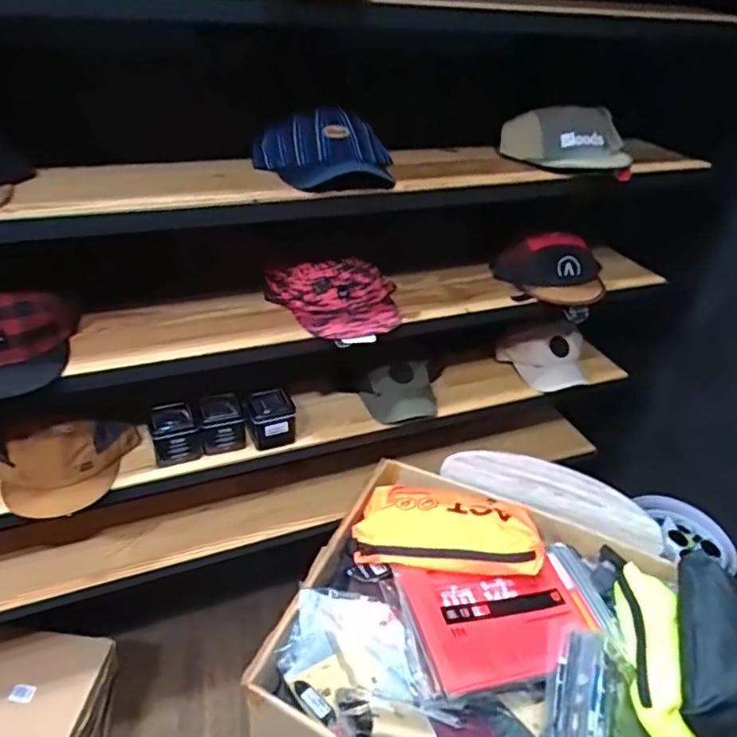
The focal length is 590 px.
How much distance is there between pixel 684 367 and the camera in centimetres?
140.4

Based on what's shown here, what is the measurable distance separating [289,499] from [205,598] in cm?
65.3

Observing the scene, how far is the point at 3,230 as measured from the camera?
2.395 ft

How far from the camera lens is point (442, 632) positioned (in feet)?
2.69

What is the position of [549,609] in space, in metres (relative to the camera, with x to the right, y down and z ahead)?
(0.273, 0.362, 0.883)

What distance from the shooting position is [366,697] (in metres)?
0.77

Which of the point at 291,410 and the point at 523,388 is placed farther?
the point at 523,388

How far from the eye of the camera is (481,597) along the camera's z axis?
0.88 metres

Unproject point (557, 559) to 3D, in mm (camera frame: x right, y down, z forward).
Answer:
(309, 313, 963)

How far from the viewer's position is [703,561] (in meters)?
0.93

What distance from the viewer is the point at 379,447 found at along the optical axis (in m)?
1.40

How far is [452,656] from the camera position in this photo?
795 millimetres

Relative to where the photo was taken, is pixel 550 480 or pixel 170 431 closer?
pixel 170 431

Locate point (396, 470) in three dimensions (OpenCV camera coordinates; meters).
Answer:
(0.054, 0.201, 1.155)

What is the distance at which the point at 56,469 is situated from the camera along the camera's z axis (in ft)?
3.20

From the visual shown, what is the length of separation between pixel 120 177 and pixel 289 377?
51.6 cm

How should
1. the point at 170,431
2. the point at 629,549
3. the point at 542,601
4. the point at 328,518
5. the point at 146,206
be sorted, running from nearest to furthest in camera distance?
the point at 146,206
the point at 542,601
the point at 170,431
the point at 629,549
the point at 328,518

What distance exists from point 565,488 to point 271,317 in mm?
631

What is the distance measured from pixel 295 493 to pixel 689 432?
0.91m

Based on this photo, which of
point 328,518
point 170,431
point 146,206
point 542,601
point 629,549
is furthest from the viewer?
point 328,518

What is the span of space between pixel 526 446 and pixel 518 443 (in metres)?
0.02

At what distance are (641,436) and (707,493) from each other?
0.20 meters

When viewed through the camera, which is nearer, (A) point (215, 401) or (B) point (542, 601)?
(B) point (542, 601)
